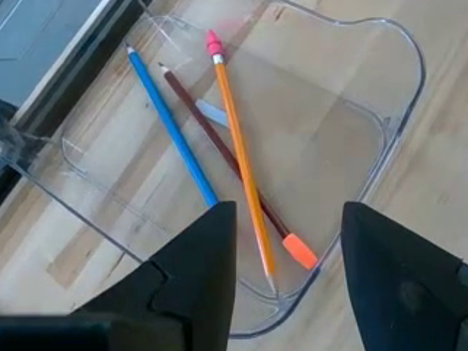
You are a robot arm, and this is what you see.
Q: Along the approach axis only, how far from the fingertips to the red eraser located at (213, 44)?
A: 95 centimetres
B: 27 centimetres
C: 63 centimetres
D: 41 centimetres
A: B
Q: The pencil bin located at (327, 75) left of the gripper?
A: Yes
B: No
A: B
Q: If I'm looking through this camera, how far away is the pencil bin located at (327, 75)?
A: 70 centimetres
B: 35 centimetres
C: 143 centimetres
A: B
